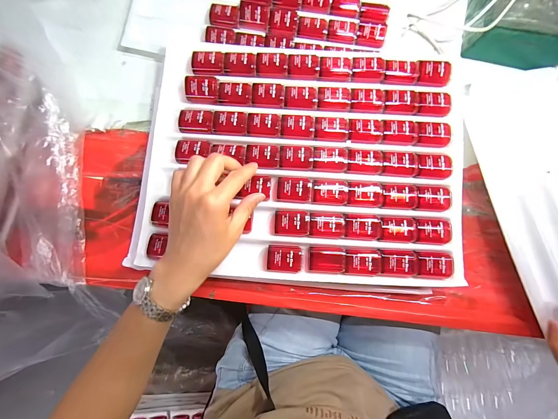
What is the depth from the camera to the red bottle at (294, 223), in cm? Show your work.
Edges: (274, 223), (309, 223)
Physical span parallel to the image plane ≈ 4.3 cm
Span in pixels = 309 - 274 = 35 px
Focal length ≈ 240 px
Distance = focal length * physical span / span in pixels = 240 * 4.3 / 35 = 29.5 cm
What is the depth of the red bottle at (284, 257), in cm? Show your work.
Edges: (266, 259), (302, 259)
Physical span parallel to the image plane ≈ 4.3 cm
Span in pixels = 302 - 266 = 36 px
Distance = focal length * physical span / span in pixels = 240 * 4.3 / 36 = 28.7 cm
